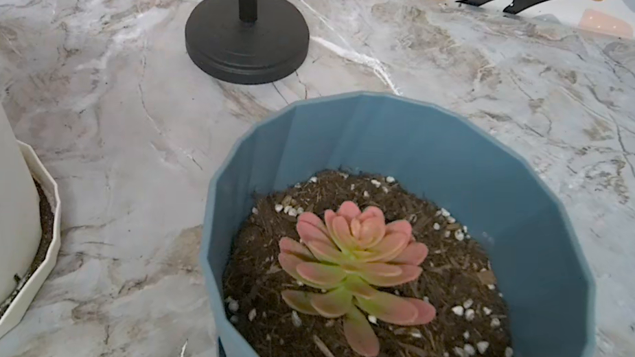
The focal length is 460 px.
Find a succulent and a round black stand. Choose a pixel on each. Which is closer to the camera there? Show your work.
Succulent: pixel (354, 255), depth ≈ 18.9 cm
Round black stand: pixel (240, 51), depth ≈ 38.4 cm
Depths: 18.9 < 38.4
Closer: succulent
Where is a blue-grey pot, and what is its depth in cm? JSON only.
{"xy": [382, 134], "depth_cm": 22.0}
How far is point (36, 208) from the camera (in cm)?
28.6
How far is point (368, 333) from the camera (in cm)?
18.2
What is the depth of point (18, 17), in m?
0.420
